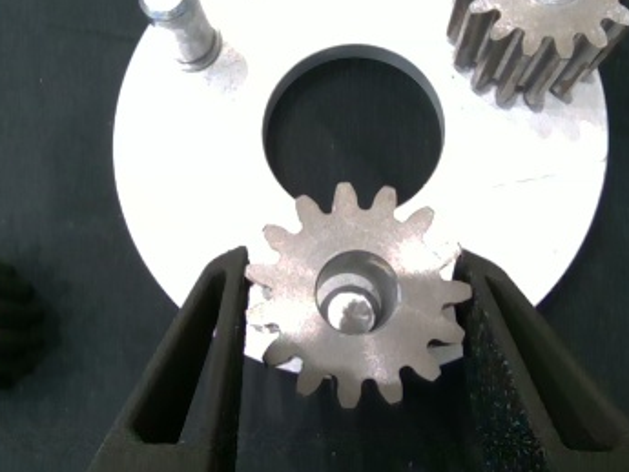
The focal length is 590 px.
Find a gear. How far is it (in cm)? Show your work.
Pixel: (360, 299)
Endpoints: (330, 214), (392, 401)
Span in pixels = √((392 - 330)² + (401 - 214)²) = 197 px
Actual span ≈ 3.6 cm
Distance from the camera = focal length × actual span / span in pixels = 590 × 3.6 / 197 = 10.8 cm
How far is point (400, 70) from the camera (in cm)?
17.5
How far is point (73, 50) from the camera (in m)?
0.184
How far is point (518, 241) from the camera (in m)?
0.159
